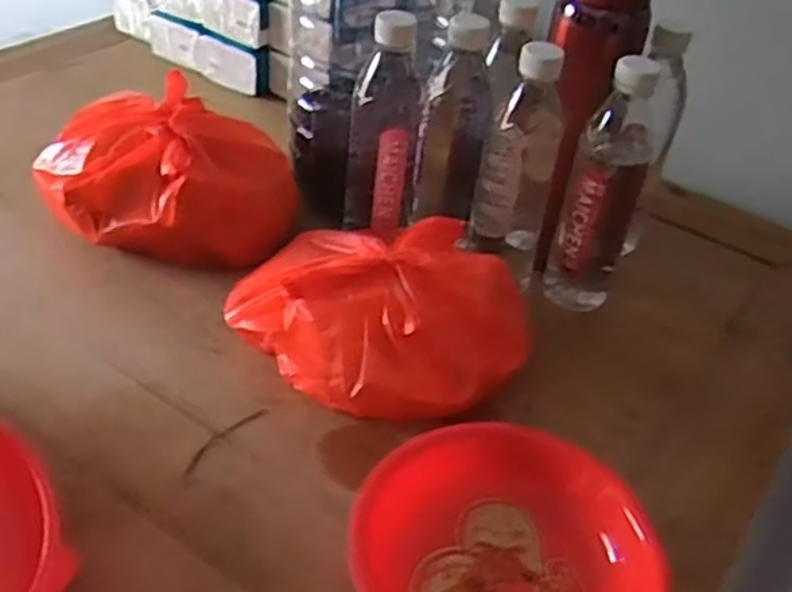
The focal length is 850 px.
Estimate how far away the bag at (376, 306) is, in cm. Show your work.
Edge pixels: (225, 321), (519, 289)
Physical span ≈ 23.2 cm
Span in pixels = √((519 − 225)² + (321 − 289)²) = 296 px
Distance from the camera = focal length × physical span ÷ span in pixels = 850 × 23.2 ÷ 296 = 66.6 cm
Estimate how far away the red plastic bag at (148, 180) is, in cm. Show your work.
Edge pixels: (32, 173), (293, 173)
Physical span ≈ 23.5 cm
Span in pixels = 293 − 32 = 261 px
Distance from the camera = focal length × physical span ÷ span in pixels = 850 × 23.5 ÷ 261 = 76.5 cm
